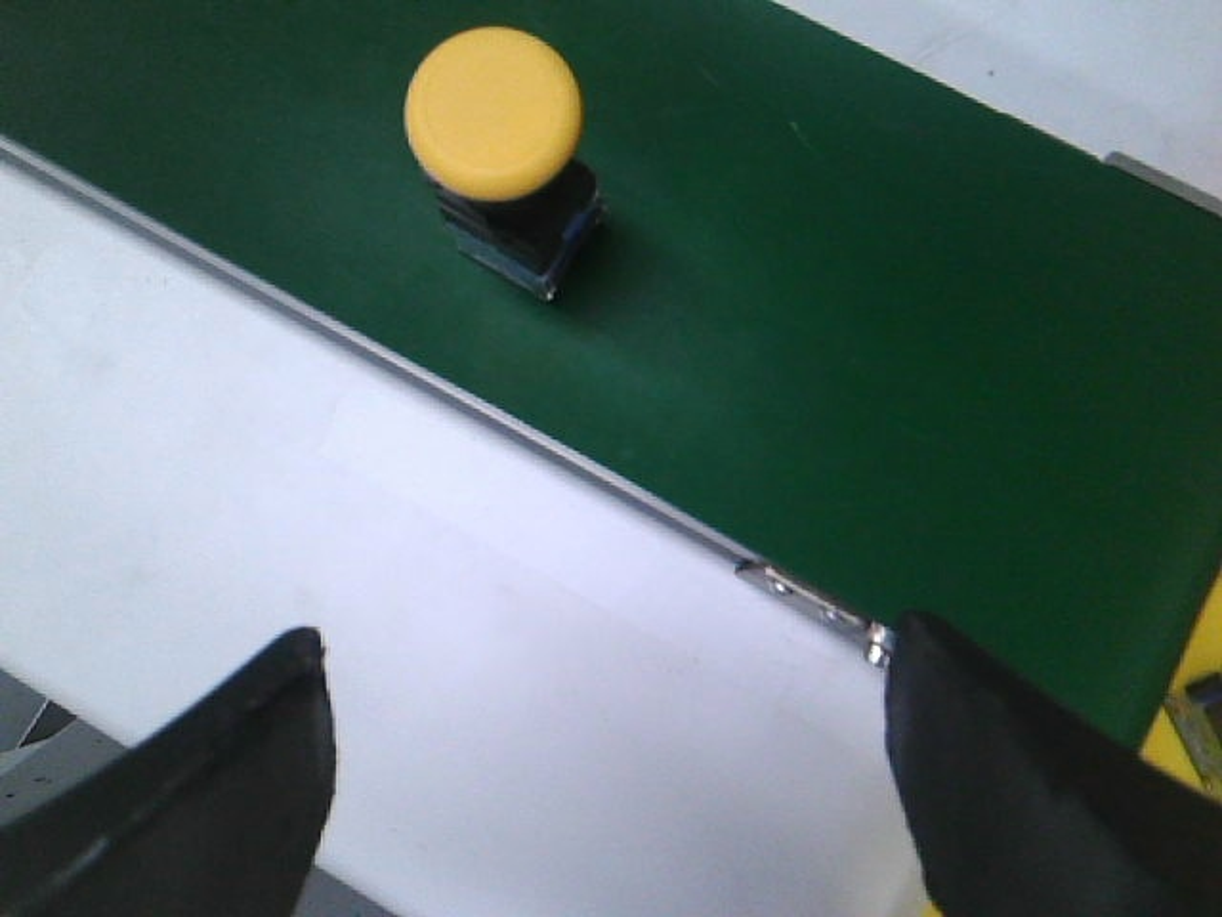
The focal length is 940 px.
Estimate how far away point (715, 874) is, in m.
0.311
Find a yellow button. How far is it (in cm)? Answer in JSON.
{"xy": [493, 96], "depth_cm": 19.8}
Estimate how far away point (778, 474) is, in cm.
26.3
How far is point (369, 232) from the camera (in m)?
0.275
